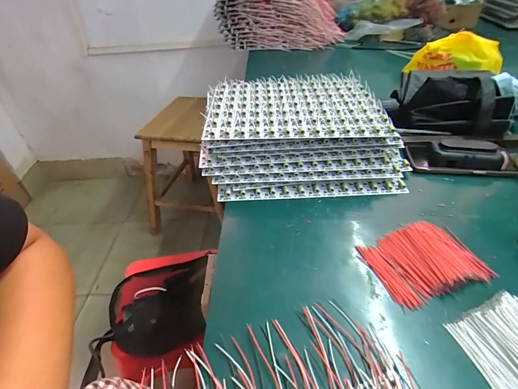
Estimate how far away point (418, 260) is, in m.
0.358
